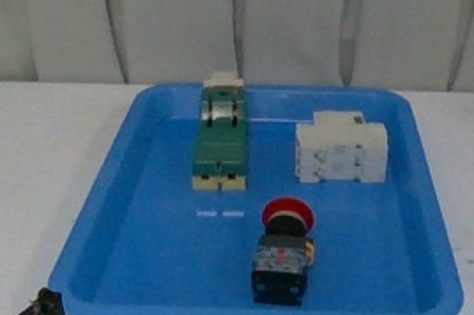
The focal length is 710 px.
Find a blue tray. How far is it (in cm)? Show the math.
Location: (156, 255)
Edge pixels: (86, 203), (441, 215)
Apparent span = √((441 − 86)² + (215 − 203)²) = 355 px
Physical span ≈ 26.3 cm
Distance = focal length × physical span ÷ apparent span = 710 × 26.3 ÷ 355 = 52.6 cm
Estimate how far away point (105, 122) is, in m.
0.693
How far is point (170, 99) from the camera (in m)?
0.699
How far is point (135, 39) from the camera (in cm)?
72.2
